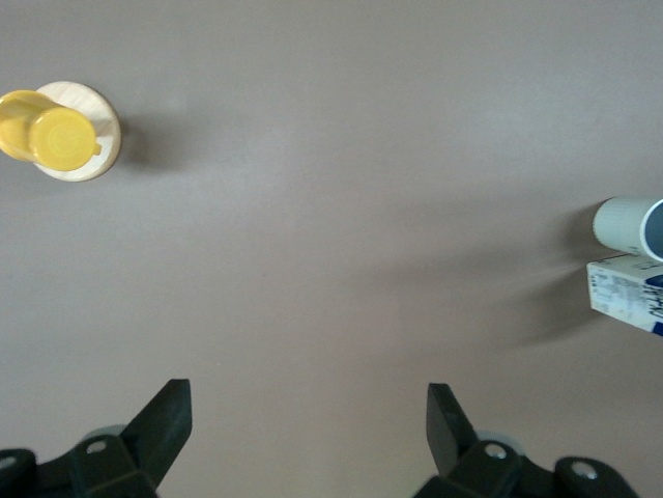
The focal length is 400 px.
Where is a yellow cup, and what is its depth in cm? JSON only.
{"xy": [42, 132], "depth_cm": 39.4}
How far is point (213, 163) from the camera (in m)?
0.562
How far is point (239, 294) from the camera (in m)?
0.593
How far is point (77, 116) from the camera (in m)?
0.414
